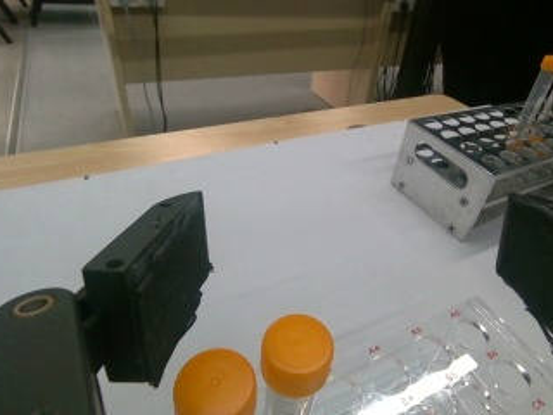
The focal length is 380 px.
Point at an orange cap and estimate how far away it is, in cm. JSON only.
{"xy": [216, 376], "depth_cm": 9.6}
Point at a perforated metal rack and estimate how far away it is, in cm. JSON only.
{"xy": [460, 168], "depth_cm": 34.0}
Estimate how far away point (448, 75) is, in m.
1.516
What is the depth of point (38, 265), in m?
0.265
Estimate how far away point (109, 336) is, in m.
0.068
